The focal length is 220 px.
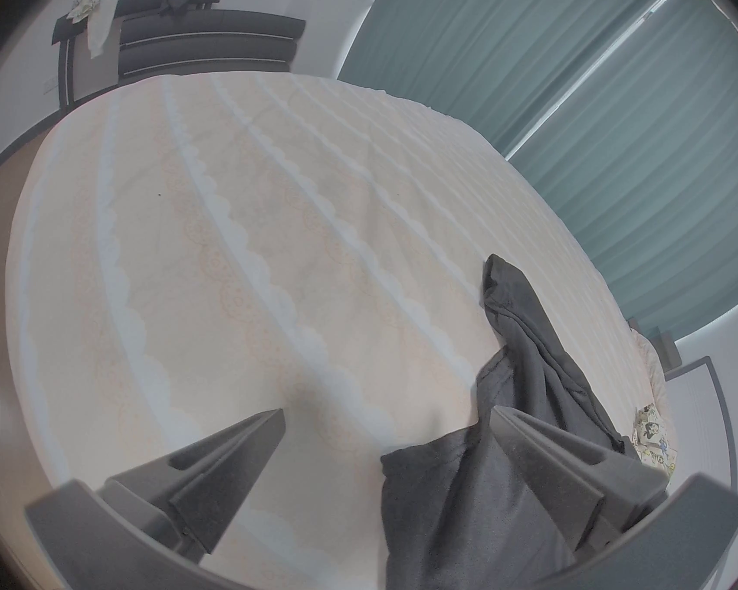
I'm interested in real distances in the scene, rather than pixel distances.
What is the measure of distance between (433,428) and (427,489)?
0.122 ft

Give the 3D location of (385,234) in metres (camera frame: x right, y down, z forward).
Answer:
(0.014, -0.053, 0.193)

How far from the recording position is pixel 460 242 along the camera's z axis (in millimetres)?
243

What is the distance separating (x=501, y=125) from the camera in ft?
3.403

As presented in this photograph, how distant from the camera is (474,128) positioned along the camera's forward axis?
1158 millimetres

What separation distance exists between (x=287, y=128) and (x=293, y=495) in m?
0.328

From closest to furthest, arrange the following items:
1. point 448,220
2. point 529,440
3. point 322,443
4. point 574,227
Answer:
point 529,440, point 322,443, point 448,220, point 574,227

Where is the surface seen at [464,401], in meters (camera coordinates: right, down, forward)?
(0.067, 0.076, 0.141)

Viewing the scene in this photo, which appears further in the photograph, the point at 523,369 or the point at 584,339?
the point at 584,339

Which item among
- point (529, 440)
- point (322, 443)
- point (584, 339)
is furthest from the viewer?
point (584, 339)

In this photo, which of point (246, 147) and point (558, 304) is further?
point (558, 304)

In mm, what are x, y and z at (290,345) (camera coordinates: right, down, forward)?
(-43, 27, 117)

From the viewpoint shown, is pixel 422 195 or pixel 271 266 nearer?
pixel 271 266

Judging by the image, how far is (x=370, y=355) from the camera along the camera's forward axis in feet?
0.435

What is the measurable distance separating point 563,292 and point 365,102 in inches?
22.21

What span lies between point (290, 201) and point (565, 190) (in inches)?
61.86

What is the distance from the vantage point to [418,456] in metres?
0.106

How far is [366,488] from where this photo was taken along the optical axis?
92 millimetres

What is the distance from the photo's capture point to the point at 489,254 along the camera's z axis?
0.262m

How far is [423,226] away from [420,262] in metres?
0.054

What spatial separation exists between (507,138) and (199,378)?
5.436ft

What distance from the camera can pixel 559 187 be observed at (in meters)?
0.997

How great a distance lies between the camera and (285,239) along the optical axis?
149 millimetres
